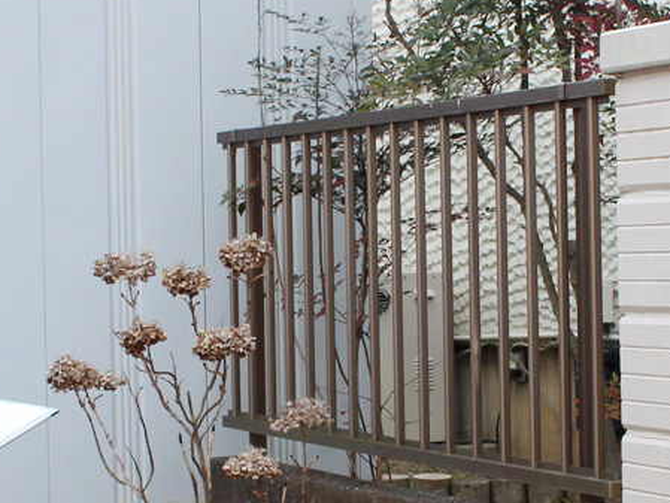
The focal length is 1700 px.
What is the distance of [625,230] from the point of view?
3.66m

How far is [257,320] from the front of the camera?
18.0 ft

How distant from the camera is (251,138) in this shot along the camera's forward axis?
217 inches

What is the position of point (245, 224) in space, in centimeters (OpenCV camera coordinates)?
(-30, -9, 569)

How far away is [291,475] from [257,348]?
46 centimetres

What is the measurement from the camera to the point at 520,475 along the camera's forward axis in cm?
419

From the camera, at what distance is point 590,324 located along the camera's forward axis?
3.98 m

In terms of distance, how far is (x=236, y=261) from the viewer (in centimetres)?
470

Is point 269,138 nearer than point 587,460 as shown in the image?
No

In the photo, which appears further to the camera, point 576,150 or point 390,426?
point 390,426

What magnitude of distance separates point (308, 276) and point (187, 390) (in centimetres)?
80

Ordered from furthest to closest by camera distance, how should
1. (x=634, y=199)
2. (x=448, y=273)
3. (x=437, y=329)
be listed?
1. (x=437, y=329)
2. (x=448, y=273)
3. (x=634, y=199)

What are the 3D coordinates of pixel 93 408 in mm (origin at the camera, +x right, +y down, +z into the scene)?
(-726, 471, 5081)

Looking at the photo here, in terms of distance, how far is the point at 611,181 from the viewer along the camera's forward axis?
6.31 metres

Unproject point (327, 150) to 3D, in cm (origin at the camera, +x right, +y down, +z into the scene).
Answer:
(-2, -30, 506)

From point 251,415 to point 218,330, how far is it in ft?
3.29

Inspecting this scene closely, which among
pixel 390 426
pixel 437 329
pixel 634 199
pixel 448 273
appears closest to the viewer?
pixel 634 199

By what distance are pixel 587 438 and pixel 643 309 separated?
482mm

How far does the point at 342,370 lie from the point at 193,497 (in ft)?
2.19

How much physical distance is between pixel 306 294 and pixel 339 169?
47 cm

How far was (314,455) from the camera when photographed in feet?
19.1

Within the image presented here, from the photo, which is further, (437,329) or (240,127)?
(437,329)

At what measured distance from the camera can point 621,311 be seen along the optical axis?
12.1 feet
